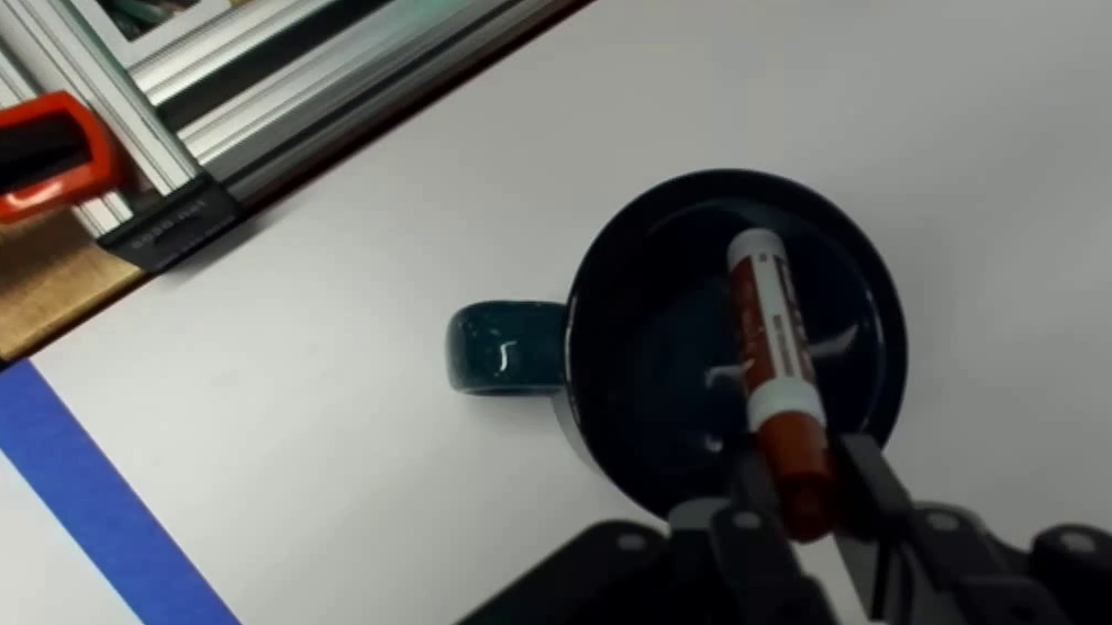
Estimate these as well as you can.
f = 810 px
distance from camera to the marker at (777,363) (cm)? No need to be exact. 19 cm.
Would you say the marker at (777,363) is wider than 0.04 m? No.
